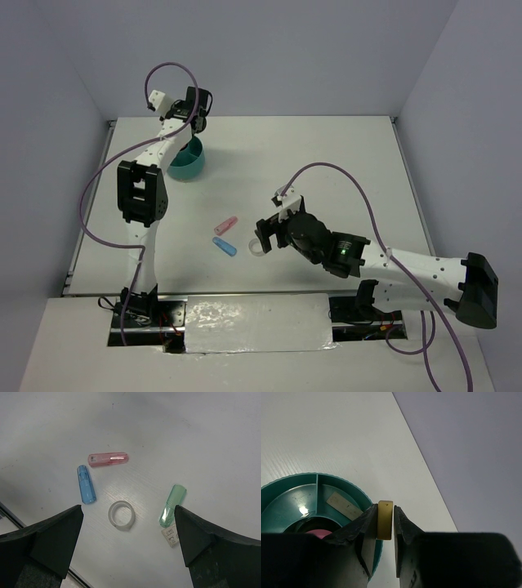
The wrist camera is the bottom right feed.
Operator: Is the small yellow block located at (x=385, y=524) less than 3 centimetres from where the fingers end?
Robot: yes
